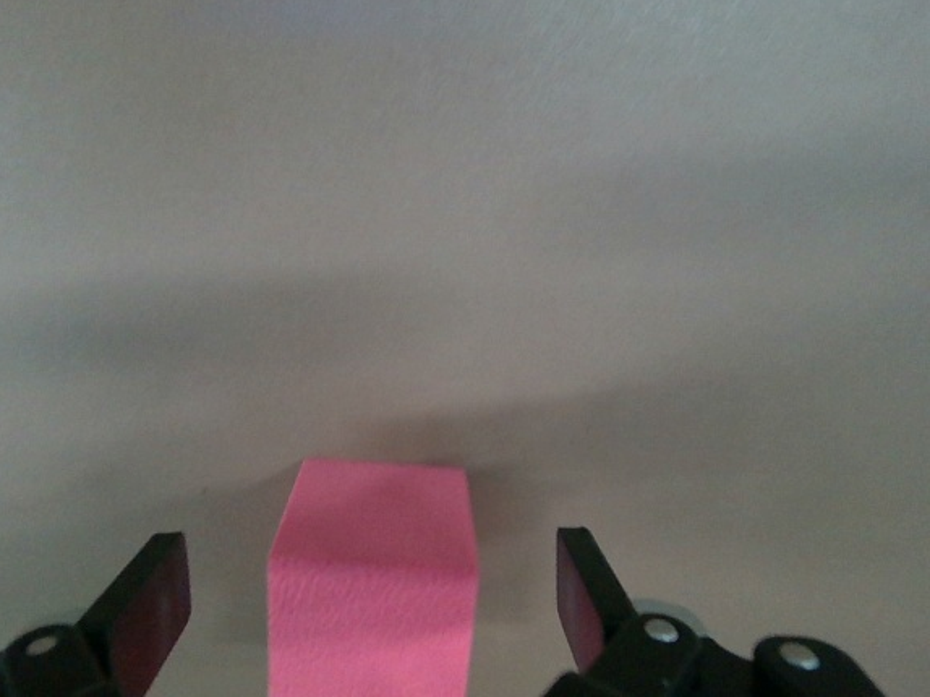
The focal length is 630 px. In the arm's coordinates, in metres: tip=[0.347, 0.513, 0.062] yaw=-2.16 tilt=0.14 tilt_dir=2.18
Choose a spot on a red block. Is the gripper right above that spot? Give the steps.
Red block: pixel (375, 576)
Going straight down, the gripper lands at: (392, 433)
Gap right in the picture ≈ 0.000 m
Gap up in the picture ≈ -0.011 m
Picture right, in the arm's axes = (cos(yaw), sin(yaw)) = (cos(-2.16), sin(-2.16)) = (-0.556, -0.831)
Picture up, in the arm's axes = (-sin(yaw), cos(yaw)) = (0.831, -0.556)
Move = gap right × picture right + gap up × picture up = 0.000 × (-0.556, -0.831) + (-0.011) × (0.831, -0.556) = (-0.009, 0.006) m
Goal = tip + move = (0.347, 0.513) + (-0.009, 0.006) = (0.338, 0.519) m
Distance to move = √((-0.009)² + 0.006²) = 0.011 m
Lined up (within 0.02 m)? 0.011 < 0.02, so yes
